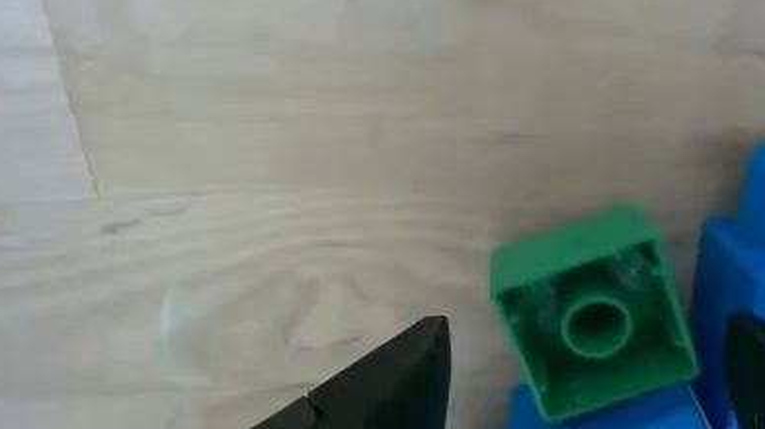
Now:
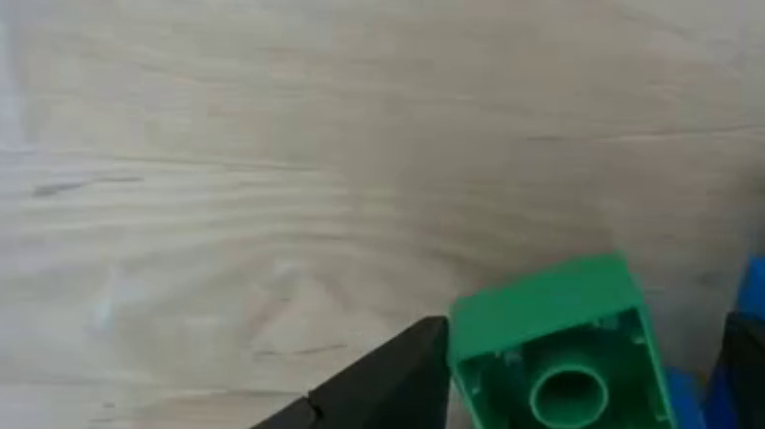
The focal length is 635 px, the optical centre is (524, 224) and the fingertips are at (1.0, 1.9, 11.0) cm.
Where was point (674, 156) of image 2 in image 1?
[625, 137]
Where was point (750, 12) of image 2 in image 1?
[673, 6]
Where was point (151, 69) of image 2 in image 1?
[184, 119]
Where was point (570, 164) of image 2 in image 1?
[537, 156]
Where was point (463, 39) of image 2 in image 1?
[434, 62]
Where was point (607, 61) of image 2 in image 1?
[558, 64]
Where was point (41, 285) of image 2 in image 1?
[111, 309]
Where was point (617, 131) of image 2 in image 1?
[573, 122]
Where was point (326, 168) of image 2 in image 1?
[335, 184]
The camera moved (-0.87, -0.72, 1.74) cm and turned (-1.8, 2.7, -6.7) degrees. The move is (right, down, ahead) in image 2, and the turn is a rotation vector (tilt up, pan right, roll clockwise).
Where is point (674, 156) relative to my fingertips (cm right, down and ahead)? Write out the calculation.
Match in image 1: (625, 137)
Lens distortion: small
Corrected for the turn = (625, 137) rotated by (1.8, -2.7, 6.7) degrees = (606, 128)
Shift in x = 606 − 674 = -68 px
Pixels from centre = 606 − 524 = 82 px
Depth = (focal length × move right − pixels from centre × move ahead) / shift = (635 × (-0.87) − 82 × 1.74) / (-68) = (-552.45 − 142.68) / (-68) = -695.13 / (-68) = 10.2 cm
Right of the camera = (x − centre x) × depth / focal length = (674 − 524) × 10.2 / 635 = 2.4 cm
Down from the camera = (y − centre y) × depth / focal length = (156 − 224) × 10.2 / 635 = -1.1 cm
Offset = (right, down, depth) − fingertips = (2.4, -1.1, 10.2) − (1.0, 1.9, 11.0) = (1.4, -3.0, -0.8) cm
Between the fingers? no
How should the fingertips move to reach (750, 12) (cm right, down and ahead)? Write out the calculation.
Match in image 1: (673, 6)
Lens distortion: small
Corrected for the turn = (673, 6) rotated by (1.8, -2.7, 6.7) degrees = (669, 3)
Shift in x = 669 − 750 = -81 px
Pixels from centre = 669 − 524 = 145 px
Depth = (focal length × move right − pixels from centre × move ahead) / shift = (635 × (-0.87) − 145 × 1.74) / (-81) = (-552.45 − 252.3) / (-81) = -804.75 / (-81) = 9.9 cm
Right of the camera = (x − centre x) × depth / focal length = (750 − 524) × 9.9 / 635 = 3.5 cm
Down from the camera = (y − centre y) × depth / focal length = (12 − 224) × 9.9 / 635 = -3.3 cm
Offset = (right, down, depth) − fingertips = (3.5, -3.3, 9.9) − (1.0, 1.9, 11.0) = (2.5, -5.2, -1.1) cm
Between the fingers? no
